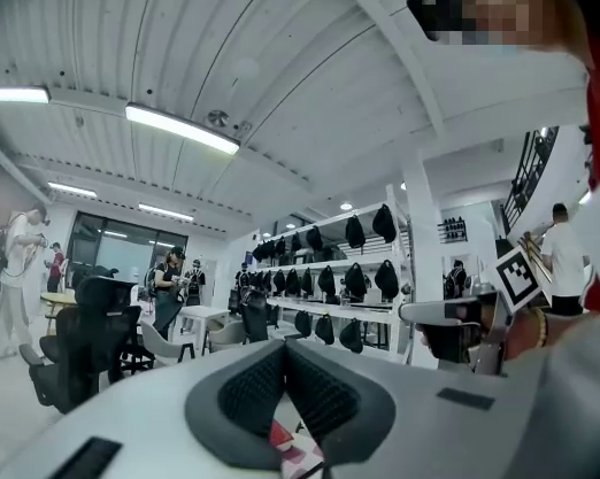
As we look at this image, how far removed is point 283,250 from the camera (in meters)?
2.118

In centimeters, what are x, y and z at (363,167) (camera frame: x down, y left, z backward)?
(-96.1, -84.9, -219.7)

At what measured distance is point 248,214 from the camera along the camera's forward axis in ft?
13.555

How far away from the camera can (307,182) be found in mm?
2757

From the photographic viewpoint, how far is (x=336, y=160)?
2306mm

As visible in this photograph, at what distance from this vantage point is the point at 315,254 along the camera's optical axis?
1863 millimetres

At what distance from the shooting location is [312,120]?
1.713 metres

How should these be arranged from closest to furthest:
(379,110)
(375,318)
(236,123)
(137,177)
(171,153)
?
1. (375,318)
2. (379,110)
3. (236,123)
4. (171,153)
5. (137,177)

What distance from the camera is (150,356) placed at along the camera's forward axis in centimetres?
108.2

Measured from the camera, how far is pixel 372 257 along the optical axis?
1268 millimetres

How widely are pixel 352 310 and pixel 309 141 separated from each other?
1.927m

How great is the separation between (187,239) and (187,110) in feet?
11.310

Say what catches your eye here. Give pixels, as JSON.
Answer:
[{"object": "ceiling", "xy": [289, 80]}]

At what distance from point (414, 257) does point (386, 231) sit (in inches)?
20.33

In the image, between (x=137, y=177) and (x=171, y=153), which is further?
(x=137, y=177)

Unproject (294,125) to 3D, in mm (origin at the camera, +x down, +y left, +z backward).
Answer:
(-1283, 35, -1789)

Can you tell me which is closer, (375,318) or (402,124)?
(375,318)

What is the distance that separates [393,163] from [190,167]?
113.92 inches
